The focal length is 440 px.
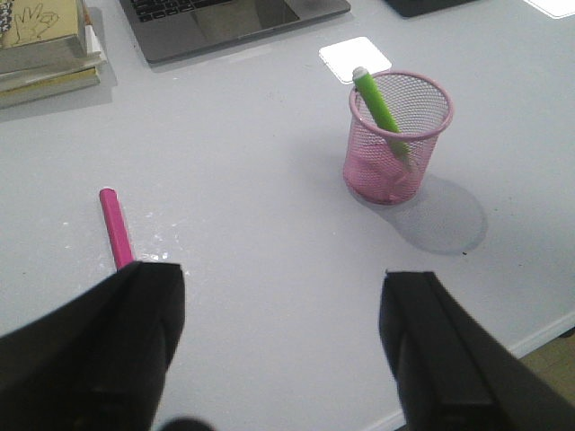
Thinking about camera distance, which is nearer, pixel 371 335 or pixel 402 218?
pixel 371 335

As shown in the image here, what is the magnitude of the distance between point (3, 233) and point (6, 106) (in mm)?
189

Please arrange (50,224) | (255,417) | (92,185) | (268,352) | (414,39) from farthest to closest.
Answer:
(414,39)
(92,185)
(50,224)
(268,352)
(255,417)

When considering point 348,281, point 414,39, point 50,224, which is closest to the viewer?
point 348,281

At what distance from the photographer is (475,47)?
598 mm

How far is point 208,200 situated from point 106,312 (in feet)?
1.180

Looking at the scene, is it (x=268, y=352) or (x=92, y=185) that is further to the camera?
(x=92, y=185)

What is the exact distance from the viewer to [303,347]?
1.163 ft

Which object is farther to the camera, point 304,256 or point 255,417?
point 304,256

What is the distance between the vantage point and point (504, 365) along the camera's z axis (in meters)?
0.077

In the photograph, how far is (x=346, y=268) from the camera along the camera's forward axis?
39.7 cm

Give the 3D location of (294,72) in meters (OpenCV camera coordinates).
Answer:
(0.008, -0.158, 0.567)

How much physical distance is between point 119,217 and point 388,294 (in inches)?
14.28

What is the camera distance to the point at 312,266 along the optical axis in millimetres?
399

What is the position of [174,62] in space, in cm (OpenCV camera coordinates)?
(-14.9, -17.5, 58.0)

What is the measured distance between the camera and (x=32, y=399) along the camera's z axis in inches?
2.55

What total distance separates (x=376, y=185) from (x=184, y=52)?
0.326 meters

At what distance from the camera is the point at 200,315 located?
0.372 m

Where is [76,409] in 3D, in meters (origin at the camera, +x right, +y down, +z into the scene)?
(-0.035, 0.035, 0.073)

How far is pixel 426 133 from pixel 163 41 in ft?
1.301

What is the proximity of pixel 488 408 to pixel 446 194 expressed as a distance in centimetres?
40.1

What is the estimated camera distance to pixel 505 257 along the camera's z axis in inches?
15.85

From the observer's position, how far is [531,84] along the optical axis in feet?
1.803
